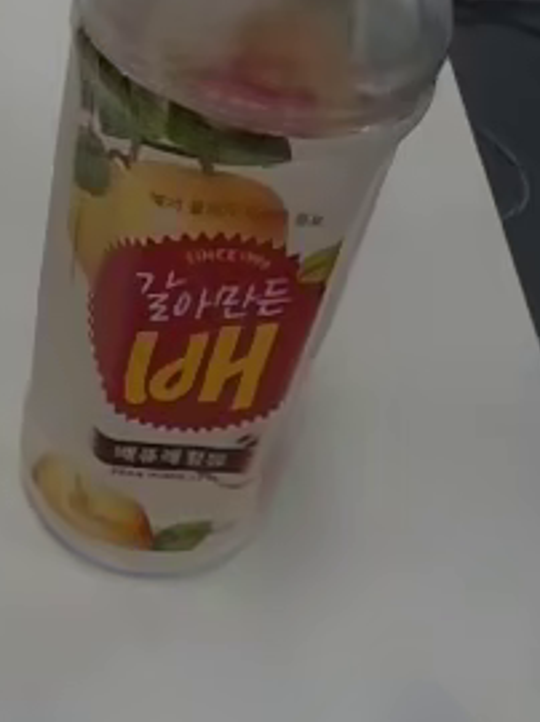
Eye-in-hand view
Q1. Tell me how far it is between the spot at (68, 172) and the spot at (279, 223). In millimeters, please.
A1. approximately 43 millimetres

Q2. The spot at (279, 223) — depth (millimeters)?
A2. approximately 182 millimetres

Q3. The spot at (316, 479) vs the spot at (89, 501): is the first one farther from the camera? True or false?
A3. true

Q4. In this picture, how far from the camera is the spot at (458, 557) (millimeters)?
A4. approximately 295 millimetres

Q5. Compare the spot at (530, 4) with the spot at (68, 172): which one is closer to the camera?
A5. the spot at (68, 172)

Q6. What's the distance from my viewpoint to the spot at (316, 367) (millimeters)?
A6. approximately 325 millimetres

